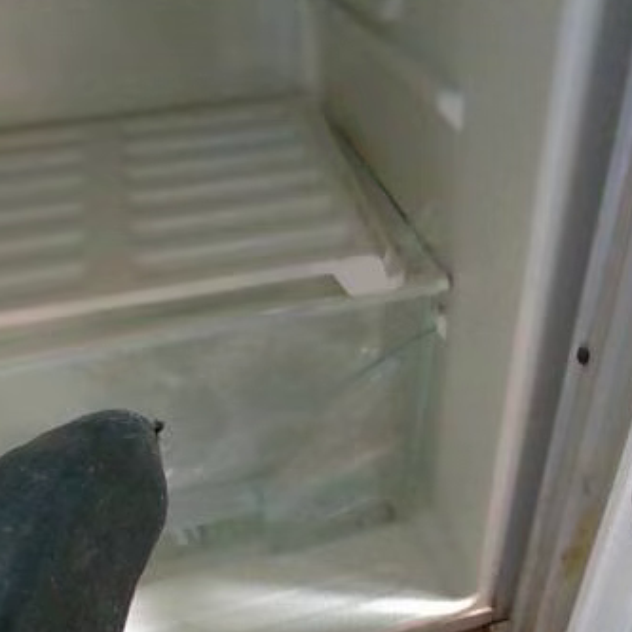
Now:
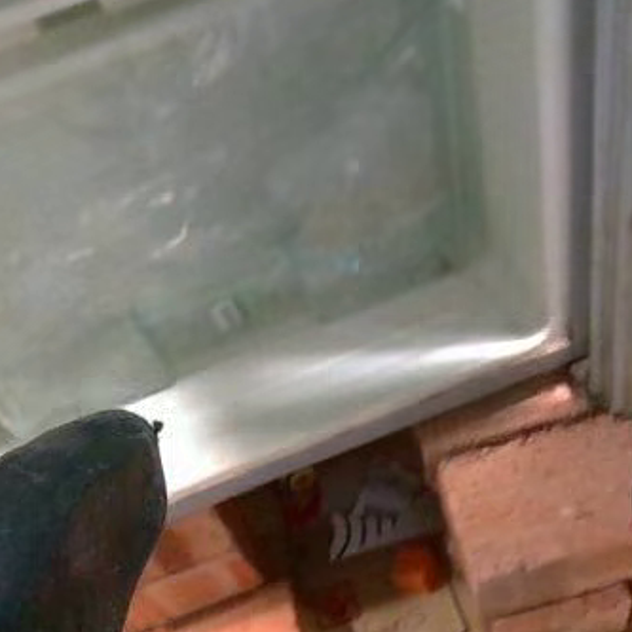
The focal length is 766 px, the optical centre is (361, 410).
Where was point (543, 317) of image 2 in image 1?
[474, 588]
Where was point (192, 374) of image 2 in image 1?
[144, 586]
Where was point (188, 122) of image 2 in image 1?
[197, 392]
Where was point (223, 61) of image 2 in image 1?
[239, 353]
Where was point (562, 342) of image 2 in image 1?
[486, 608]
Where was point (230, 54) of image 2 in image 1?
[247, 348]
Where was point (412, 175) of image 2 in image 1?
[377, 444]
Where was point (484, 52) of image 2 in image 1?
[458, 377]
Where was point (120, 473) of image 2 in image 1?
on the gripper
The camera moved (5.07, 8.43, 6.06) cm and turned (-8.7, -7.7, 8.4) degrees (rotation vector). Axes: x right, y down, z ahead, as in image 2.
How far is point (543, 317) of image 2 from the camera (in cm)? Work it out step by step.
Same point in image 1: (474, 588)
Lens distortion: small
Corrected for the turn = (474, 588) rotated by (8.7, 7.7, -8.4) degrees = (595, 447)
Parallax in y = 447 − 317 = 130 px
Pixels from centre = 447 − 410 = 37 px
Depth = (focal length × move down − pixels from centre × move ahead) ÷ parallax = (766 × 8.43 − 37 × 6.06) ÷ 130 = (6457.38 − 224.22) ÷ 130 = 6233.16 ÷ 130 = 47.9 cm
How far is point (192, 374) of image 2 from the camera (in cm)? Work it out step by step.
Same point in image 1: (144, 586)
Lens distortion: small
Corrected for the turn = (144, 586) rotated by (8.7, 7.7, -8.4) degrees = (274, 485)
Parallax in y = 485 − 374 = 111 px
Pixels from centre = 485 − 410 = 75 px
Depth = (focal length × move down − pixels from centre × move ahead) ÷ parallax = (766 × 8.43 − 75 × 6.06) ÷ 111 = (6457.38 − 454.5) ÷ 111 = 6002.88 ÷ 111 = 54.1 cm
